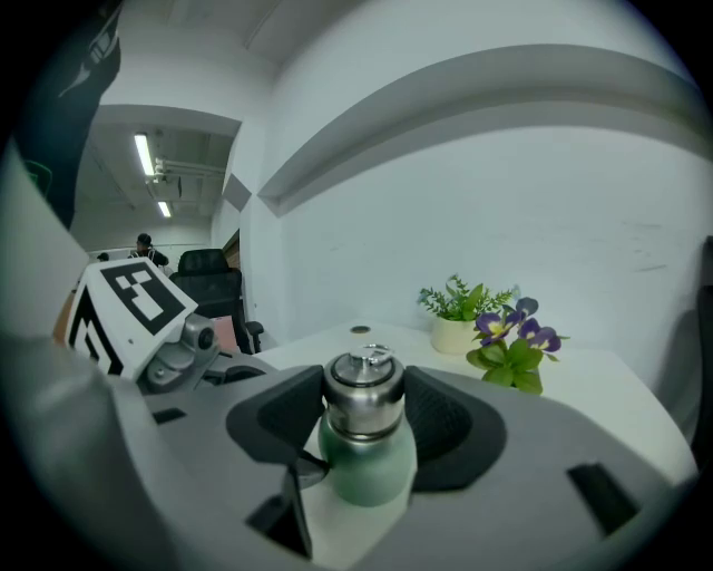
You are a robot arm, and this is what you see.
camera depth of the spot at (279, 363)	0.329 meters
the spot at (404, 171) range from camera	0.473 meters
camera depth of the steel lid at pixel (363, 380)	0.085 meters
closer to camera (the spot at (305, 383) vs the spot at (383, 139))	the spot at (305, 383)
